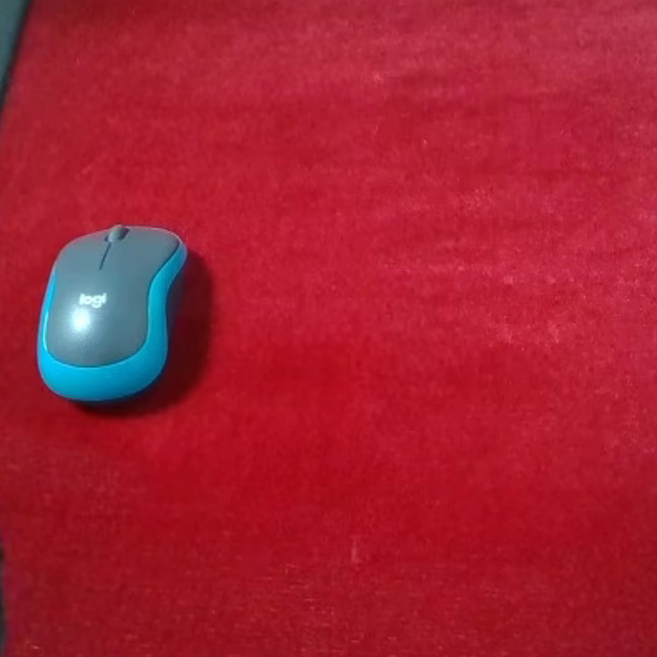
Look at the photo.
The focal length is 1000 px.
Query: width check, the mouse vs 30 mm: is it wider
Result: Yes.
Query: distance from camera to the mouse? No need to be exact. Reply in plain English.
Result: It's about 424 mm away.
